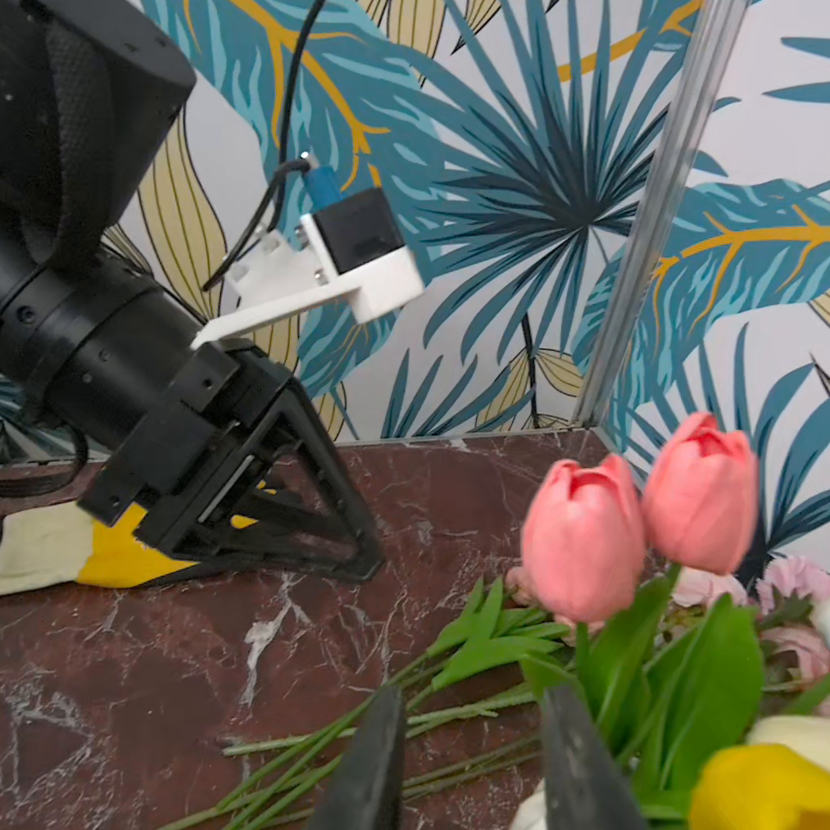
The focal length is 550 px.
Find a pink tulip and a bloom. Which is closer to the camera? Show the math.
Pink tulip: pixel (700, 497), depth ≈ 16.5 cm
Bloom: pixel (792, 576), depth ≈ 43.2 cm
Depths: 16.5 < 43.2
Answer: pink tulip
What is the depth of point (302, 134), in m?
0.537
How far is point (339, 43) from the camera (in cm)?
50.7
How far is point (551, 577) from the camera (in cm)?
15.7
